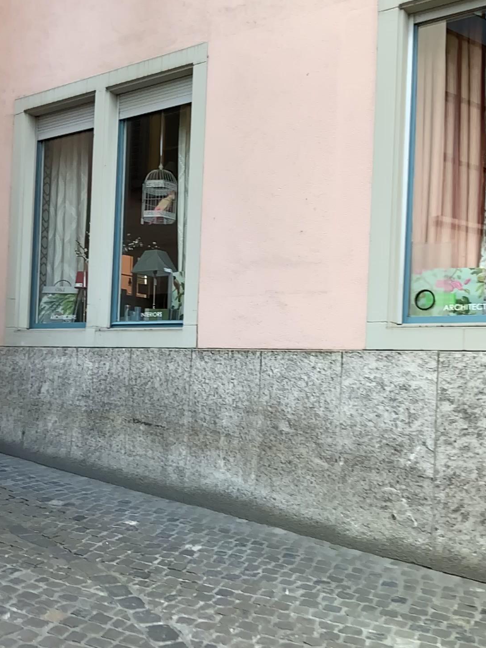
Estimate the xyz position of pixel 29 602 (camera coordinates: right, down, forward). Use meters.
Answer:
(-0.96, 1.25, 3.15)

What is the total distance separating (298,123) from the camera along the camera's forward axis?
16.3ft

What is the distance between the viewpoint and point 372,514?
4.41 metres

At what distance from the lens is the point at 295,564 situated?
4.05 metres

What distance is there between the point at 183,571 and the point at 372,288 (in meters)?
2.09

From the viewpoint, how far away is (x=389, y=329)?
15.0ft

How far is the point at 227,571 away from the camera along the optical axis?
12.6 feet

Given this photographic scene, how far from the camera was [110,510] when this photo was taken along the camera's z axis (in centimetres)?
481

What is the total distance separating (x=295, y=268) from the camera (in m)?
4.94

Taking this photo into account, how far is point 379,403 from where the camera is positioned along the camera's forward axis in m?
4.48

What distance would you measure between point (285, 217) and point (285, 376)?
110 cm

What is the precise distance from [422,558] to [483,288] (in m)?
1.68

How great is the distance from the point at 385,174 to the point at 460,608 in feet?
8.51

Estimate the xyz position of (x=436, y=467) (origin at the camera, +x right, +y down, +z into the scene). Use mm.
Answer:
(1138, 843, 4234)

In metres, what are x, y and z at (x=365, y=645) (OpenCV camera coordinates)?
(0.52, 1.37, 3.03)

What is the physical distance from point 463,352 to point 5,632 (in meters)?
2.89

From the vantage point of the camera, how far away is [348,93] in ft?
15.7
